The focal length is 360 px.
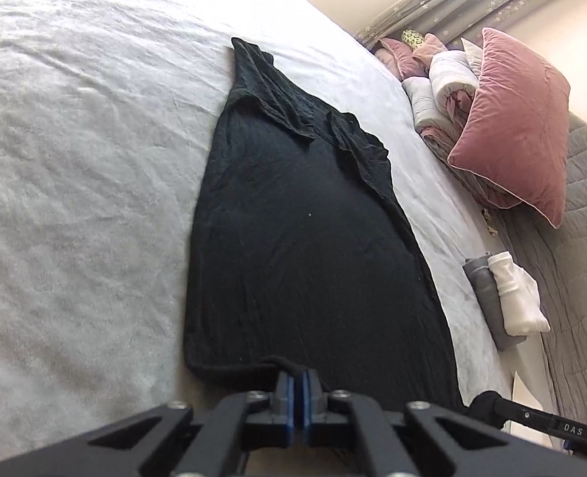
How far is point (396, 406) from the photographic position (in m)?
0.287

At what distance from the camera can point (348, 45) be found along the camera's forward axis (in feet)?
3.931

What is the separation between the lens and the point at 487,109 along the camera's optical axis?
921 mm

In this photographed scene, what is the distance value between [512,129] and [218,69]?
34.28 inches

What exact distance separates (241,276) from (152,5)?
419 mm

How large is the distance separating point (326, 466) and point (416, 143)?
0.921 metres

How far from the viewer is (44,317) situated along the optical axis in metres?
0.145

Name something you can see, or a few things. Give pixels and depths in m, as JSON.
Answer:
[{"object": "long black dress", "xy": [299, 251], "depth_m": 0.312}]

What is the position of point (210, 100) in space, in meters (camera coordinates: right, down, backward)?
(-0.086, -0.147, -0.356)

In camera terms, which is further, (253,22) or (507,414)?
(253,22)

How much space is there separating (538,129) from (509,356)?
692 millimetres

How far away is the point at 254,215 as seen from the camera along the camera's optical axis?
0.303m

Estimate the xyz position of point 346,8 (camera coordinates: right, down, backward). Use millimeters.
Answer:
(352, -1595, -2101)

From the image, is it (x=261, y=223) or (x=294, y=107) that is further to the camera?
(x=294, y=107)

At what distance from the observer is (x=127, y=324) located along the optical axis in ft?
0.577

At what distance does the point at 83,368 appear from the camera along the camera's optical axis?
5.76 inches

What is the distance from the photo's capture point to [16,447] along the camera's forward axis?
0.100 m

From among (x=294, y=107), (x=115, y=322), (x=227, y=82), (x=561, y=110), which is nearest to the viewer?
(x=115, y=322)
